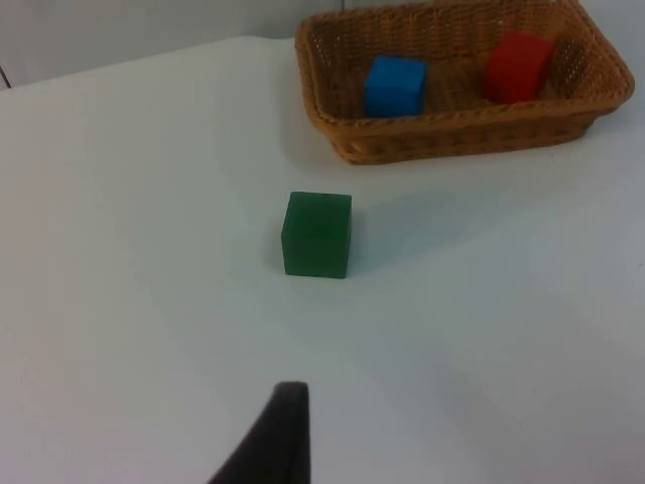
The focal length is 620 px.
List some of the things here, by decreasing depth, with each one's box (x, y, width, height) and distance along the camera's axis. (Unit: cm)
- brown wicker basket: [295, 0, 339, 164]; 59.5 cm
- red cube: [485, 32, 70, 72]; 58.2 cm
- blue cube: [365, 56, 62, 62]; 56.1 cm
- green cube: [281, 192, 71, 86]; 46.8 cm

